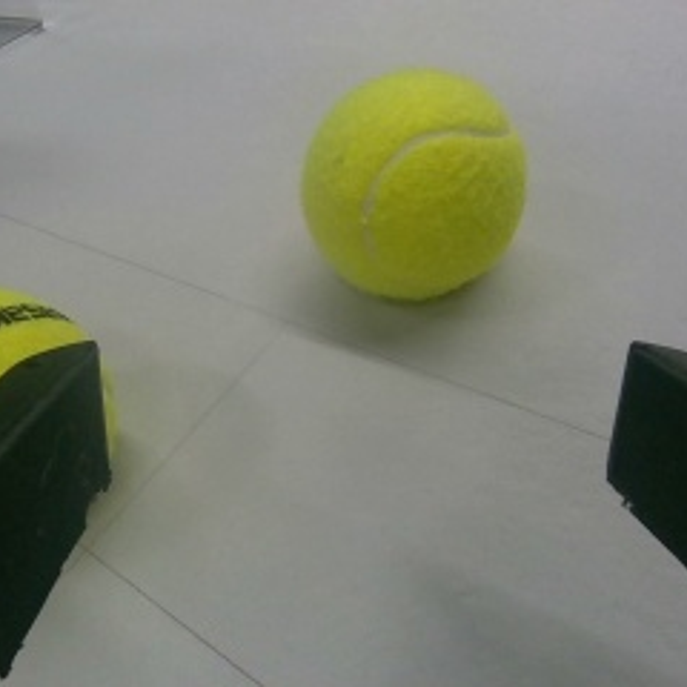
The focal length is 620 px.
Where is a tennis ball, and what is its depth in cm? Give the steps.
Pixel: (413, 187)
Opposite edges: (415, 70), (415, 299)
Span in the image = 299 - 70 = 229 px
Physical span: about 6.4 cm
Depth = focal length * physical span / span in the image = 620 * 6.4 / 229 = 17.3 cm
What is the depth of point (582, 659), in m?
0.126
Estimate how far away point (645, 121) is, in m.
0.250
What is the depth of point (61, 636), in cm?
15.0
